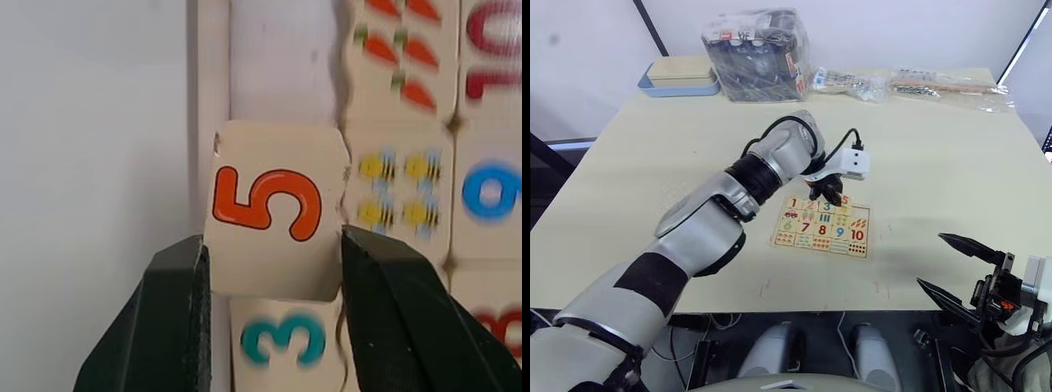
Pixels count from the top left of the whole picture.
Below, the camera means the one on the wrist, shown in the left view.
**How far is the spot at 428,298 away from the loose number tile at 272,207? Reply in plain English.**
The distance separating the spot at 428,298 and the loose number tile at 272,207 is roughly 0.034 metres.

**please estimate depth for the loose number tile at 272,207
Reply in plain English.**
Seen from the camera, the loose number tile at 272,207 lies at a depth of 0.098 metres.

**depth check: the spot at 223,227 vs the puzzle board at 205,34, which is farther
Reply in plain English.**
In this photo, of the spot at 223,227 and the puzzle board at 205,34, the more distant one is the puzzle board at 205,34.

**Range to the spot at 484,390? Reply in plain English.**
The range from the camera to the spot at 484,390 is 0.062 metres.

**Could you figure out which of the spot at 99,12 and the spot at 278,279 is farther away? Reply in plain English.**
Looking at the spot at 99,12 and the spot at 278,279, the one further back is the spot at 99,12.

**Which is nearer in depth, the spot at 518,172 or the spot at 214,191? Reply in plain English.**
Of the spot at 518,172 and the spot at 214,191, nearest the camera position is the spot at 214,191.

